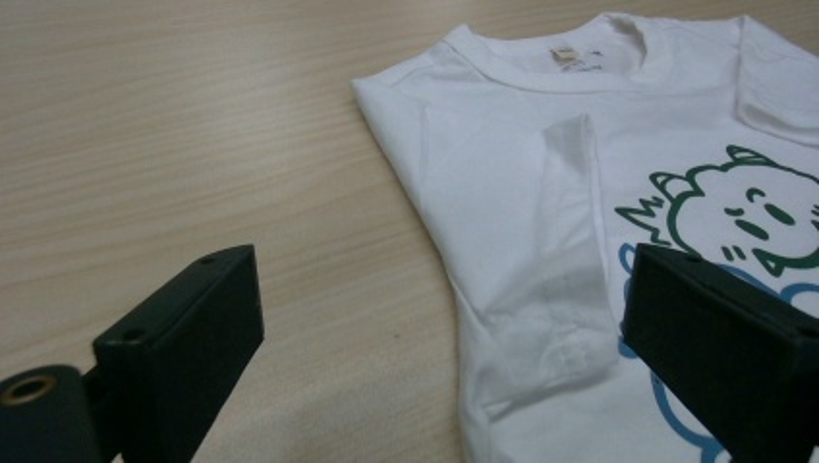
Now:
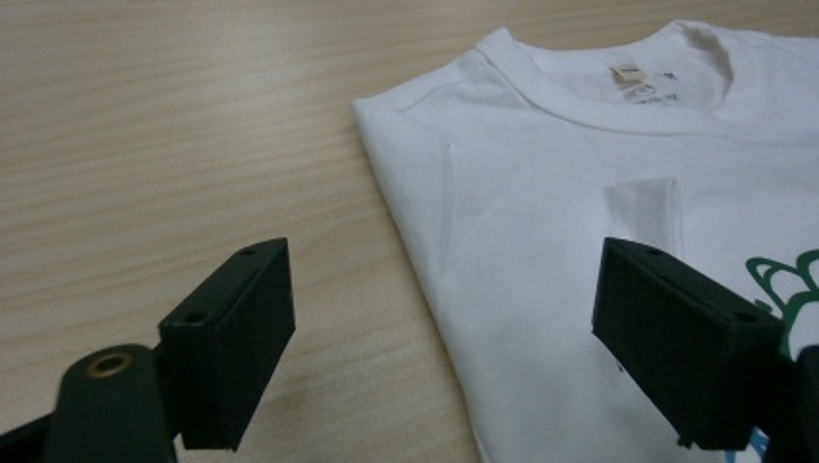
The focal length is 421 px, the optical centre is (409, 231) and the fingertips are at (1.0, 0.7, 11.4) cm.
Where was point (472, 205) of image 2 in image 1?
[443, 144]
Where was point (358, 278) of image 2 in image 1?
[362, 196]
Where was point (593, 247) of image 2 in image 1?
[534, 167]
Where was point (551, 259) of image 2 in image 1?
[503, 175]
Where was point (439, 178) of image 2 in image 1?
[418, 128]
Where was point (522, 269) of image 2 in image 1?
[481, 181]
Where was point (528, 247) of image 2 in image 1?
[485, 168]
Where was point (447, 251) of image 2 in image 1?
[426, 171]
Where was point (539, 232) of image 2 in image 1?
[494, 159]
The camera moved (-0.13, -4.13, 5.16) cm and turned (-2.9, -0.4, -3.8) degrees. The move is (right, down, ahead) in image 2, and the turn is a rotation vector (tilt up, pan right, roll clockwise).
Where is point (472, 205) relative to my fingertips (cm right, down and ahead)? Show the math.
Same point in image 1: (443, 144)
Lens distortion: small
Without the rotation = (443, 144) rotated by (2.9, 0.4, 3.8) degrees = (453, 124)
Parallax in y = 124 - 205 = -81 px
Pixels from centre = 124 - 231 = -107 px
Depth = (focal length × move down - pixels from centre × move ahead) / parallax = (421 × (-4.13) - (-107) × 5.16) / (-81) = (-1738.73 - (-552.12)) / (-81) = -1186.61 / (-81) = 14.6 cm
Right of the camera = (x - centre x) × depth / focal length = (472 - 409) × 14.6 / 421 = 2.2 cm
Down from the camera = (y - centre y) × depth / focal length = (205 - 231) × 14.6 / 421 = -0.9 cm
Offset = (right, down, depth) - fingertips = (2.2, -0.9, 14.6) - (1.0, 0.7, 11.4) = (1.2, -1.6, 3.2) cm
Is that point where the fingertips would close? no
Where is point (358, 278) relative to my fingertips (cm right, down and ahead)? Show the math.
Same point in image 1: (362, 196)
Lens distortion: small
Without the rotation = (362, 196) rotated by (2.9, 0.4, 3.8) degrees = (368, 172)
Parallax in y = 172 - 278 = -106 px
Pixels from centre = 172 - 231 = -59 px
Depth = (focal length × move down - pixels from centre × move ahead) / parallax = (421 × (-4.13) - (-59) × 5.16) / (-106) = (-1738.73 - (-304.44)) / (-106) = -1434.29 / (-106) = 13.5 cm
Right of the camera = (x - centre x) × depth / focal length = (358 - 409) × 13.5 / 421 = -1.6 cm
Down from the camera = (y - centre y) × depth / focal length = (278 - 231) × 13.5 / 421 = 1.5 cm
Offset = (right, down, depth) - fingertips = (-1.6, 1.5, 13.5) - (1.0, 0.7, 11.4) = (-2.6, 0.8, 2.1) cm
Is that point where the fingertips would close? no
